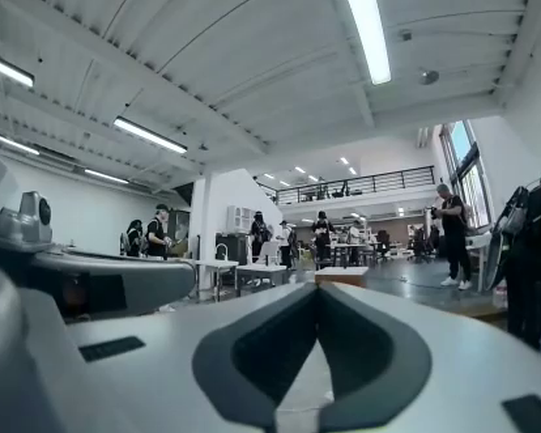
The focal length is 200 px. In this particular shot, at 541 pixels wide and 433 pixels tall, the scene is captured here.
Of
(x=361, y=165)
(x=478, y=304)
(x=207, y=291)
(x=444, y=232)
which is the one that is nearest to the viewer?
(x=478, y=304)

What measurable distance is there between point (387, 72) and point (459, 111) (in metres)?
1.440

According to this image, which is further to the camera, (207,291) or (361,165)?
(361,165)

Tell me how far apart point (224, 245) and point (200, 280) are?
0.855 m

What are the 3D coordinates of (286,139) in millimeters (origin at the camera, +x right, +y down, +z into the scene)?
(235, -1251, 3065)

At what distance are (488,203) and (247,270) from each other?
4686mm

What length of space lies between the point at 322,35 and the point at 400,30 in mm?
700

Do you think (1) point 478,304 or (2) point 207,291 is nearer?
(1) point 478,304

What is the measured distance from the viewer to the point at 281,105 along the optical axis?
2246 mm

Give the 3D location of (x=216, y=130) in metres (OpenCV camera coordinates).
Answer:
(-0.888, -1.309, 2.941)

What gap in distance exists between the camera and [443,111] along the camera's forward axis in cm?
165.9

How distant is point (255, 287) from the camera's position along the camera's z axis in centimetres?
335.4

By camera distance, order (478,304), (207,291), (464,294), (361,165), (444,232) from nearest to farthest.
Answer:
(478,304), (464,294), (444,232), (207,291), (361,165)

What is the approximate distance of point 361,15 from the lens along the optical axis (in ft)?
2.542

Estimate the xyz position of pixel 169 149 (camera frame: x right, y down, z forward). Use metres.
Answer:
(-2.081, -1.264, 3.788)

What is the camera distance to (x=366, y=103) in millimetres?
1831

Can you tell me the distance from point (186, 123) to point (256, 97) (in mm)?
1263

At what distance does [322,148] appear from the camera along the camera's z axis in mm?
2800

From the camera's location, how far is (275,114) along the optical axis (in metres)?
2.446

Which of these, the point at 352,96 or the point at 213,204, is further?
the point at 213,204

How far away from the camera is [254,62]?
1.608 meters

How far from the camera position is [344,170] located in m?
4.887

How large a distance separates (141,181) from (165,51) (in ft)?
14.671
